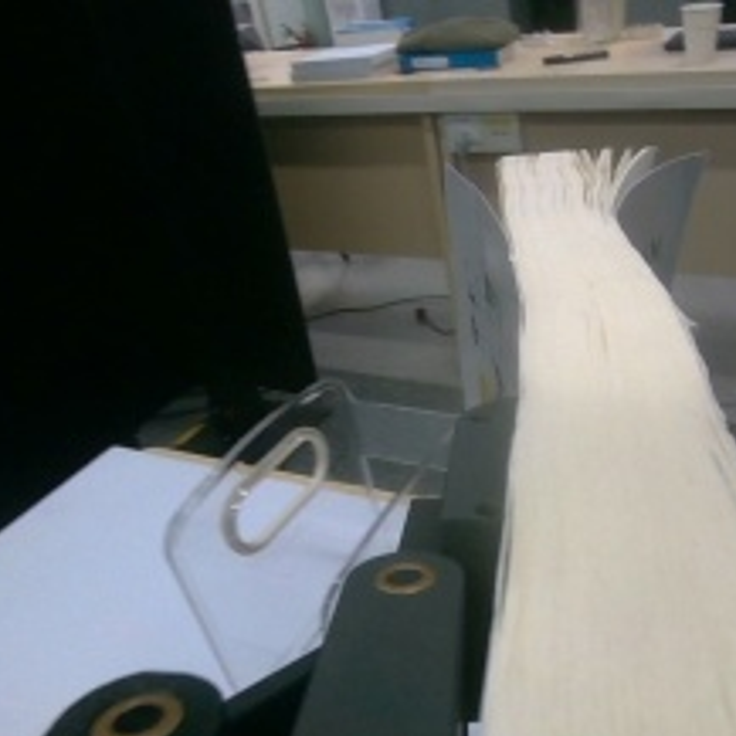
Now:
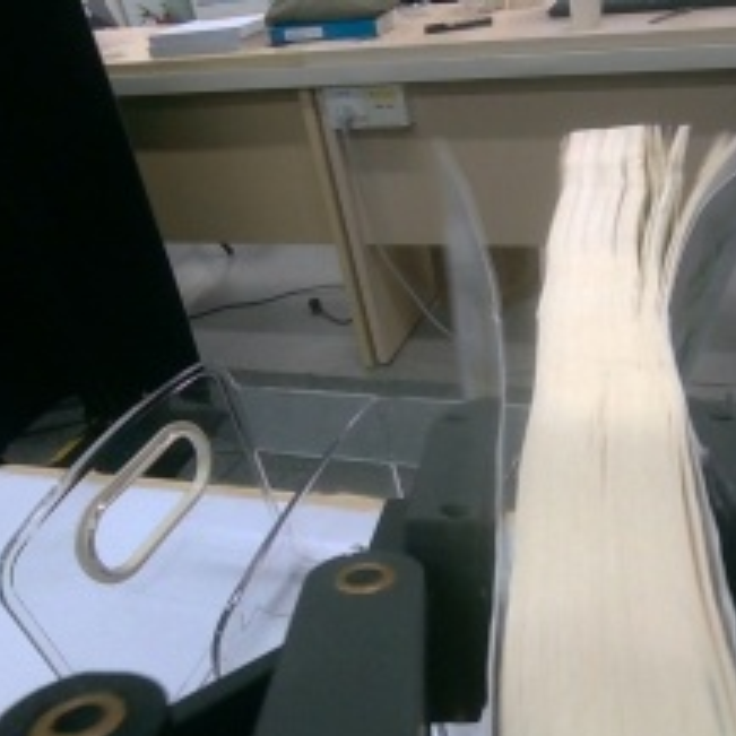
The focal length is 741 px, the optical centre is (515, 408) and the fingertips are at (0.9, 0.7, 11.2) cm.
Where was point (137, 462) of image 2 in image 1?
[271, 458]
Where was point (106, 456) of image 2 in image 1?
[250, 451]
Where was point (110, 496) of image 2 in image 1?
[250, 485]
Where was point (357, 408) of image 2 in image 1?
[452, 422]
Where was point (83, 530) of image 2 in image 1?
[227, 510]
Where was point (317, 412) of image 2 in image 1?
[416, 421]
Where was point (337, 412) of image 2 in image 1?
[434, 423]
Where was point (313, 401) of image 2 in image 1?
[415, 416]
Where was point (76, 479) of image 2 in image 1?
[226, 469]
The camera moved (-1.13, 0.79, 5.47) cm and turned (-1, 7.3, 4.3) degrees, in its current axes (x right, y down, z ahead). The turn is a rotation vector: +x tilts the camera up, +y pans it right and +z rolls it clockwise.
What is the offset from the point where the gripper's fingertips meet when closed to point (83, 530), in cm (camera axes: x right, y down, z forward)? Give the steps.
Match in image 1: (227, 510)
Lens distortion: small, but the parallax is too slight for a reliable depth
Depth by eye ≈ 28.3 cm
Right of the camera ≈ -16.7 cm
Down from the camera ≈ 4.7 cm
Offset = (right, down, depth) − fingertips = (-16.7, 4.7, 28.3) − (0.9, 0.7, 11.2) = (-17.6, 4.0, 17.1) cm
Would closing now pinch that exact spot? no
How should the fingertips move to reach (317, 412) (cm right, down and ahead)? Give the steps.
Match in image 1: (416, 421)
Lens distortion: small
Corrected for the turn = (416, 421) rotated by (1, -7.3, -4.3) degrees = (319, 419)
Shift in y = 419 − 412 = 7 px, too small to triangulate
Depth by eye ≈ 35.4 cm
Right of the camera = (x − centre x) × depth ÷ focal length = (317 − 515) × 35.4 ÷ 741 = -9.5 cm
Down from the camera = (y − centre y) × depth ÷ focal length = (412 − 408) × 35.4 ÷ 741 = 0.2 cm
Offset = (right, down, depth) − fingertips = (-9.5, 0.2, 35.4) − (0.9, 0.7, 11.2) = (-10.4, -0.5, 24.2) cm
Would closing now pinch that exact spot? no
